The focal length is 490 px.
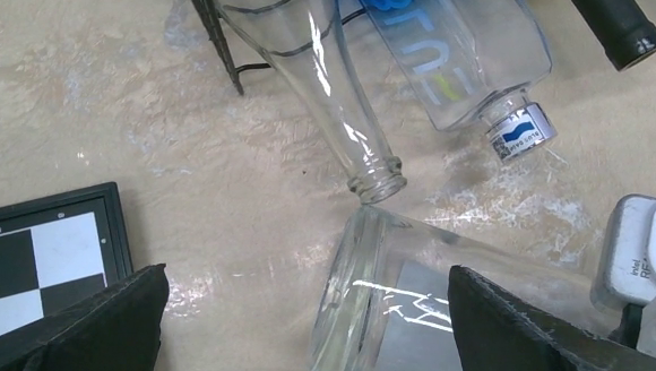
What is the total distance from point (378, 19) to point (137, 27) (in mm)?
165

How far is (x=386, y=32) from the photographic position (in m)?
0.302

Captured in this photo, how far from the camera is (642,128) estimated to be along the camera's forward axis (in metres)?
0.342

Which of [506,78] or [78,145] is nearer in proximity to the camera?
[506,78]

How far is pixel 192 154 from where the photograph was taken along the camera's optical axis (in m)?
0.316

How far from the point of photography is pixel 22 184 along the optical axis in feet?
0.998

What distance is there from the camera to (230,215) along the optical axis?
308mm

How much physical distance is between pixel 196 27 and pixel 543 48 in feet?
0.737

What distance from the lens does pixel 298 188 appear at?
315 mm

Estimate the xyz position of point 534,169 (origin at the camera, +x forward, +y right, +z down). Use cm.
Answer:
(32.9, 14.1, -1.1)

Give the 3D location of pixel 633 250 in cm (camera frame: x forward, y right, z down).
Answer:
(16.3, 10.4, 2.2)

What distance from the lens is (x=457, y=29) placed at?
0.870 feet

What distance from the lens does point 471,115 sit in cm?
28.4

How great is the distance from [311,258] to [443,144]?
118 mm

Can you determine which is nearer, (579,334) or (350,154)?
(579,334)

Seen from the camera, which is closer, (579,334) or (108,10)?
(579,334)

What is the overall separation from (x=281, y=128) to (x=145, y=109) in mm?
90

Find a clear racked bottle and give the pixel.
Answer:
(287,23)
